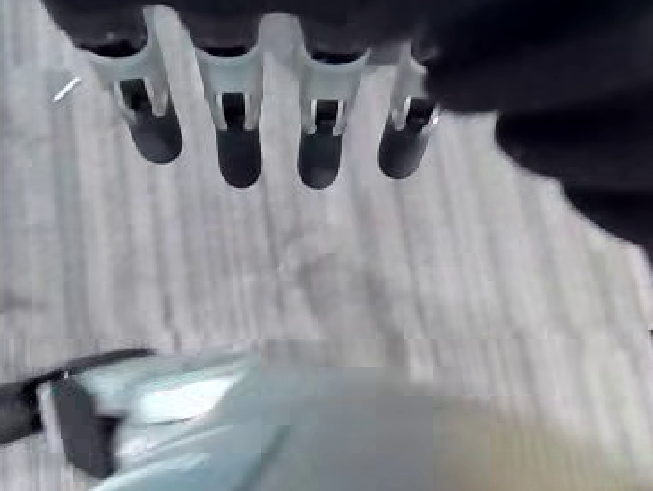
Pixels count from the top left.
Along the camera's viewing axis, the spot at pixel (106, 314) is 57.7 cm out.
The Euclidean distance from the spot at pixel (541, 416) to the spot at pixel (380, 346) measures 23.8 cm.
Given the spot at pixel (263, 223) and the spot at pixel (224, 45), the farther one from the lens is the spot at pixel (263, 223).
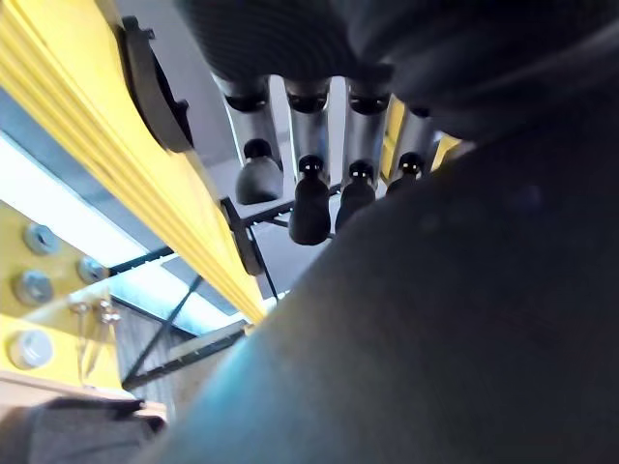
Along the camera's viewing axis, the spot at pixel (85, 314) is 75.0 cm out.
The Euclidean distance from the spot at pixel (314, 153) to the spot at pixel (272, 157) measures 1.7 cm.
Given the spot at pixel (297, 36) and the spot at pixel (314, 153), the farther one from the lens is the spot at pixel (314, 153).
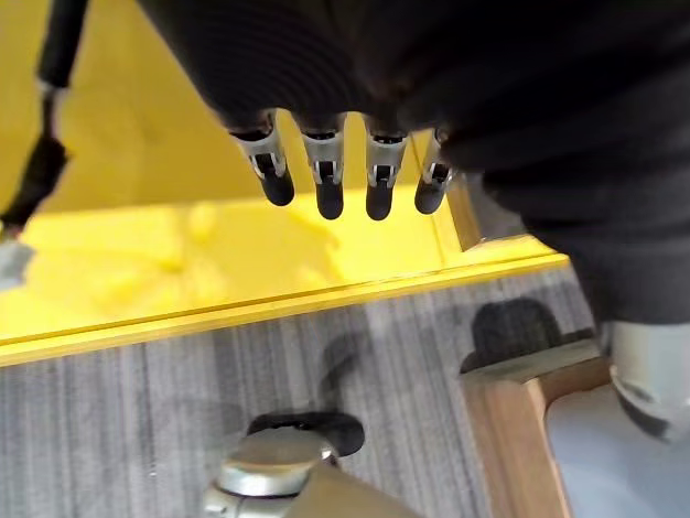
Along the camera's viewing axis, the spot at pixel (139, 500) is 50.6 cm out.
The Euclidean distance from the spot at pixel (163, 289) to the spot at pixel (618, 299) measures 38.1 cm.
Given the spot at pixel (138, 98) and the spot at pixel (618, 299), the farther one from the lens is the spot at pixel (138, 98).
